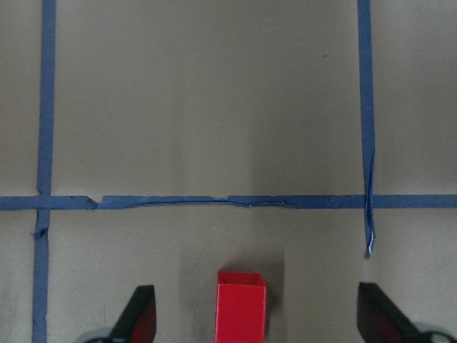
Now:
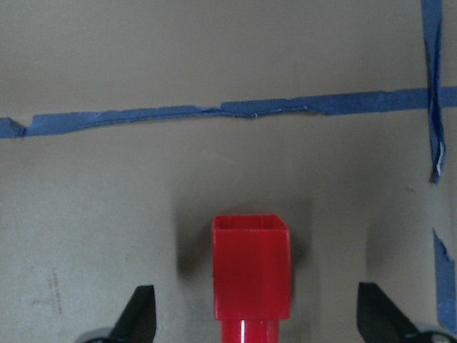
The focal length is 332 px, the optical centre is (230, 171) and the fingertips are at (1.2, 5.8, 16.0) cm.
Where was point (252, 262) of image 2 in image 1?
[241, 307]
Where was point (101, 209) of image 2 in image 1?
[141, 261]
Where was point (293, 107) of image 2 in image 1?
[274, 202]
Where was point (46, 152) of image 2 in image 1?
[108, 220]
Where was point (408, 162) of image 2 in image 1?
[349, 243]
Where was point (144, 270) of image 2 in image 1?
[166, 307]
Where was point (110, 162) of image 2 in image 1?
[150, 230]
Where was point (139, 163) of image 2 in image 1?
[170, 232]
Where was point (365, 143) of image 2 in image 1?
[321, 229]
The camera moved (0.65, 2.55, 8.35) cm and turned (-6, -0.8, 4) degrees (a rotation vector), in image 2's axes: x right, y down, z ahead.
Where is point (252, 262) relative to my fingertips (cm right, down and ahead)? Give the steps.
In image 1: (241, 307)
Lens distortion: small
Corrected for the turn = (241, 307) rotated by (6, 0.8, -4) degrees = (253, 267)
Shift in y = 267 − 262 = 5 px, too small to triangulate
Depth ≈ 13.2 cm
Right of the camera = (x − centre x) × depth / focal length = (252 − 230) × 13.2 / 332 = 0.9 cm
Down from the camera = (y − centre y) × depth / focal length = (262 − 171) × 13.2 / 332 = 3.6 cm
Offset = (right, down, depth) − fingertips = (0.9, 3.6, 13.2) − (1.2, 5.8, 16.0) = (-0.3, -2.2, -2.8) cm
Between the fingers? no
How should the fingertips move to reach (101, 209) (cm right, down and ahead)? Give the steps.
In image 1: (141, 261)
Lens distortion: small
Corrected for the turn = (141, 261) rotated by (6, 0.8, -4) degrees = (153, 230)
Shift in x = 153 − 101 = 52 px
Pixels from centre = 153 − 230 = -77 px
Depth = (focal length × move right − pixels from centre × move ahead) / shift = (332 × 0.65 − (-77) × 8.35) / 52 = (215.8 − (-642.95)) / 52 = 858.75 / 52 = 16.5 cm
Right of the camera = (x − centre x) × depth / focal length = (101 − 230) × 16.5 / 332 = -6.4 cm
Down from the camera = (y − centre y) × depth / focal length = (209 − 171) × 16.5 / 332 = 1.9 cm
Offset = (right, down, depth) − fingertips = (-6.4, 1.9, 16.5) − (1.2, 5.8, 16.0) = (-7.6, -3.9, 0.5) cm
Between the fingers? no
